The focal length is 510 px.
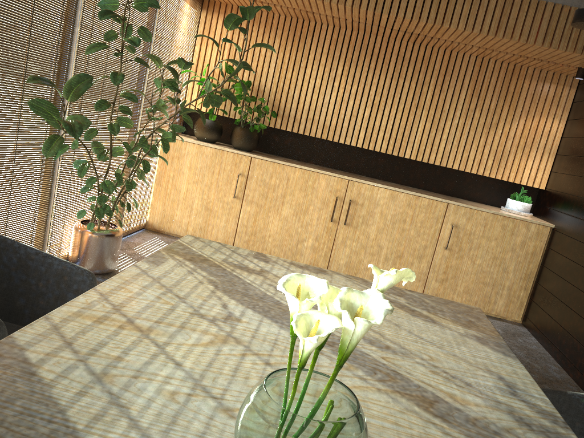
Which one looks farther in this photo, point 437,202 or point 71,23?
point 437,202

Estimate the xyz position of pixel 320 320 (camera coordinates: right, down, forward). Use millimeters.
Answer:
(60, 211, 1056)

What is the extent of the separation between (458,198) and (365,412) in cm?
572

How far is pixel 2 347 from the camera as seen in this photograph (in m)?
1.44

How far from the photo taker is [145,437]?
120 centimetres

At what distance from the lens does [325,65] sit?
6780 millimetres

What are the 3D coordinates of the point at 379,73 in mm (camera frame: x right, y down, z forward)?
(1162, -1926, 6711)

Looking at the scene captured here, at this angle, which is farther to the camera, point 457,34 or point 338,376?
point 457,34

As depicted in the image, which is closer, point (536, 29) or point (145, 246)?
point (536, 29)

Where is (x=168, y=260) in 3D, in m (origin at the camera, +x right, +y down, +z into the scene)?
(-0.62, 0.21, 2.54)

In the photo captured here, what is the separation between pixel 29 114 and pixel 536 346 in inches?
211

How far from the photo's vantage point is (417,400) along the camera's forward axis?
169 centimetres

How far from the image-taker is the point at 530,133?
641cm

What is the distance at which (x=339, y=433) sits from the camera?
100 cm

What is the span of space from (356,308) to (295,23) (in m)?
6.12

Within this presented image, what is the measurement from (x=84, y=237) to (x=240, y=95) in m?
2.73

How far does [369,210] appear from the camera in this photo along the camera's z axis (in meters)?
6.20

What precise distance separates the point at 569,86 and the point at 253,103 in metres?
3.99

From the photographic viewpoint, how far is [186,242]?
295cm

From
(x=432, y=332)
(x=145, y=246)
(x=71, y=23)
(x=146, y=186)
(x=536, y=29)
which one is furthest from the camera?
(x=146, y=186)

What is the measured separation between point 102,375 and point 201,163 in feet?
16.8

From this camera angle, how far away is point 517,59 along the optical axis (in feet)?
19.8

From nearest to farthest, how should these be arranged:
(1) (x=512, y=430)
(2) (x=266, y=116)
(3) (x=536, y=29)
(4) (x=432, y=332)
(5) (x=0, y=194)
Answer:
(1) (x=512, y=430) → (4) (x=432, y=332) → (5) (x=0, y=194) → (3) (x=536, y=29) → (2) (x=266, y=116)
